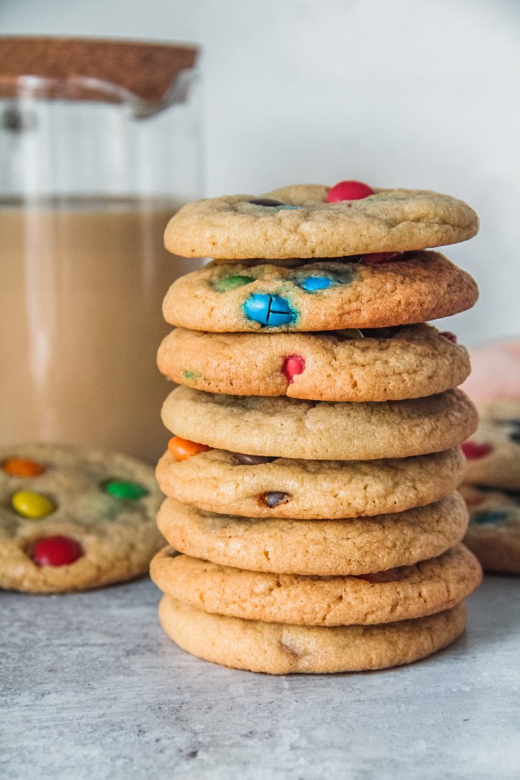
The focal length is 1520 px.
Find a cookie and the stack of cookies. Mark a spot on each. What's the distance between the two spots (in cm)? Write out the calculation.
Cookie: pixel (319, 591), depth ≈ 34.8 cm
Stack of cookies: pixel (315, 430), depth ≈ 34.1 cm
Offset across the image ≈ 3.7 cm
Depth offset = 34.8 − 34.1 = 0.7 cm
Distance = √(offset across the image² + depth offset²) = √(3.7² + 0.7²) = 3.8 cm
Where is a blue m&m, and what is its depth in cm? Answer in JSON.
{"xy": [273, 203], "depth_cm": 36.6}
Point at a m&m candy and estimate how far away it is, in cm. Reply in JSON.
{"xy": [56, 551], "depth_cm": 41.3}
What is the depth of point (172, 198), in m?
0.482
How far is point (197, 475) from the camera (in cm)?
35.5
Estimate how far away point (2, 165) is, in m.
0.467
